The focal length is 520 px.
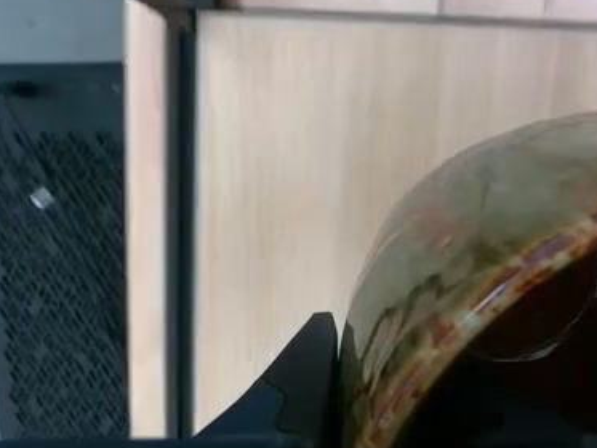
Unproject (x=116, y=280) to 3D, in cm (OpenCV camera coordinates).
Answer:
(-19.0, 6.0, 54.2)

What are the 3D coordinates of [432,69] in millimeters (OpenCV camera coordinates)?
(47, -54, 182)

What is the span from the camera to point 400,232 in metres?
0.098

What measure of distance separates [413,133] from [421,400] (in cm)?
13.6

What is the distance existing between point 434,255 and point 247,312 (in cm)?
13.9

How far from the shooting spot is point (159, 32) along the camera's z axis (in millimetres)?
221

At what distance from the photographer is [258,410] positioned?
0.064 meters

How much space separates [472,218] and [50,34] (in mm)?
1184

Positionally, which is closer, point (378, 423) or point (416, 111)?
point (378, 423)

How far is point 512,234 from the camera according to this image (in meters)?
0.065

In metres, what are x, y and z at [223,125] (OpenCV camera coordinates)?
(-0.028, -0.036, 0.195)

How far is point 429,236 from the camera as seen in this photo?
0.084 m

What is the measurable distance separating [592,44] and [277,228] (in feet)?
0.412

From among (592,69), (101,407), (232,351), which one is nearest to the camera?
(592,69)

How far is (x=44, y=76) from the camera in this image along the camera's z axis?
19.67 inches

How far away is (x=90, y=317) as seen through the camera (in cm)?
55.3

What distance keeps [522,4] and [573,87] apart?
5.8 centimetres

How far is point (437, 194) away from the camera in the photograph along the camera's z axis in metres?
0.096

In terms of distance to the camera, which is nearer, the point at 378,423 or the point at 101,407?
the point at 378,423

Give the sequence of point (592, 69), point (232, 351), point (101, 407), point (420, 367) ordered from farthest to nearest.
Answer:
point (101, 407) > point (232, 351) > point (592, 69) > point (420, 367)

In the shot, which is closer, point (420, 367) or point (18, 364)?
point (420, 367)

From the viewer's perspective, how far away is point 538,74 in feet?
0.581

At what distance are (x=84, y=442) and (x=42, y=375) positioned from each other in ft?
2.034
